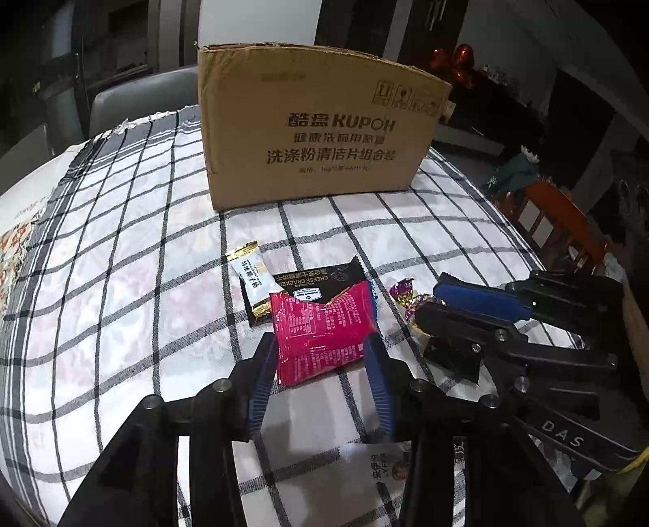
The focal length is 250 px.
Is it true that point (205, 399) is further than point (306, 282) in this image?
No

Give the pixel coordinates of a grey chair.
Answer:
(138,97)

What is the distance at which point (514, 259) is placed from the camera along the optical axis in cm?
25.4

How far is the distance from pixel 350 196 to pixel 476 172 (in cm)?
276.7

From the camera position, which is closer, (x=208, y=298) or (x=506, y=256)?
(x=208, y=298)

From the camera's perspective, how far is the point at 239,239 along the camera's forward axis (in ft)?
0.664

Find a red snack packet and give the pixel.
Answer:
[323, 330]

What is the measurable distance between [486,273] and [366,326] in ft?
0.582

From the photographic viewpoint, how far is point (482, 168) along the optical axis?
235.4cm

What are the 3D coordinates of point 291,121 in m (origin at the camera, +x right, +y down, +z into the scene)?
(-0.023, -0.120, 0.167)

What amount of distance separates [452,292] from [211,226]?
198mm

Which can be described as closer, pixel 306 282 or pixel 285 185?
pixel 306 282

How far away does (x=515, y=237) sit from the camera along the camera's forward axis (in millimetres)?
284

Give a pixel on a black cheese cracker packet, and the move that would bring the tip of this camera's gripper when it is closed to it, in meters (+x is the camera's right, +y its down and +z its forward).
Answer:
(321,280), offset (0.000, -0.032, 0.048)

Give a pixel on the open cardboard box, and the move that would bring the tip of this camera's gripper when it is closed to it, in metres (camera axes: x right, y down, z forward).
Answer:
[312,138], offset (-0.007, -0.150, 0.056)

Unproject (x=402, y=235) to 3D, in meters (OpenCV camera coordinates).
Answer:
(0.081, -0.040, 0.237)

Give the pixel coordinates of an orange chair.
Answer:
(560,215)

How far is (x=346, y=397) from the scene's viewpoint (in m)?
0.141

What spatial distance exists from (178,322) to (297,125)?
17.3 cm

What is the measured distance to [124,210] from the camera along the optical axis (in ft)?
0.676

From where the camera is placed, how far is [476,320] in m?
0.095

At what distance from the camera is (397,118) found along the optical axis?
191 millimetres

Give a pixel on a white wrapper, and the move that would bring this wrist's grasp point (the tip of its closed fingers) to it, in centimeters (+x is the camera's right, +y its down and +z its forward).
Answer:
[385, 462], offset (3.6, 6.9, -2.4)
